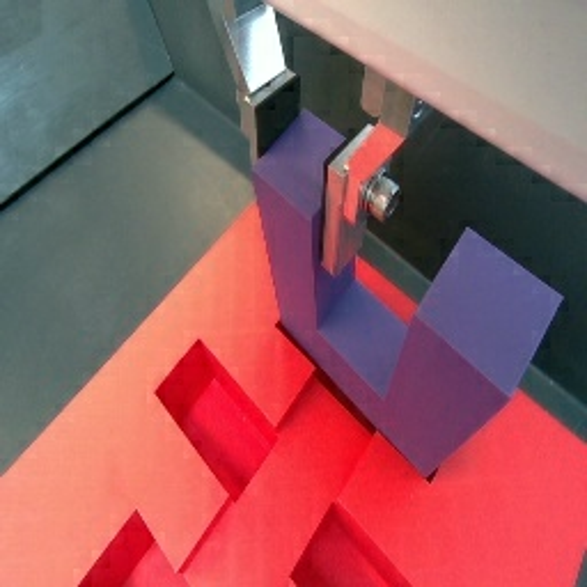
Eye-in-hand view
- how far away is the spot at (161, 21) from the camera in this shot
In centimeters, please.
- around 39.0 centimeters
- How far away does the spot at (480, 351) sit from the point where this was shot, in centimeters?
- around 10.1 centimeters
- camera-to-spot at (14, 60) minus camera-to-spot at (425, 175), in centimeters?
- around 7.9 centimeters
